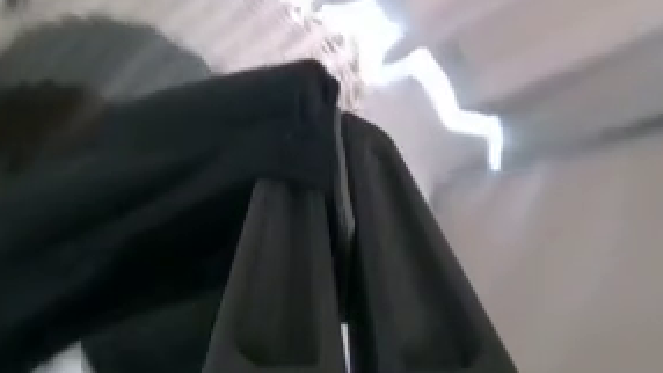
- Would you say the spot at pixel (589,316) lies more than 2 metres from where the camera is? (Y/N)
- N
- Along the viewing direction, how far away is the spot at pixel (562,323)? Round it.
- Around 1.2 metres
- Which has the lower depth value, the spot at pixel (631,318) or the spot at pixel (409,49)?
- The spot at pixel (631,318)
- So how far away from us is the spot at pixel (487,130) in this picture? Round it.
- Around 1.6 metres
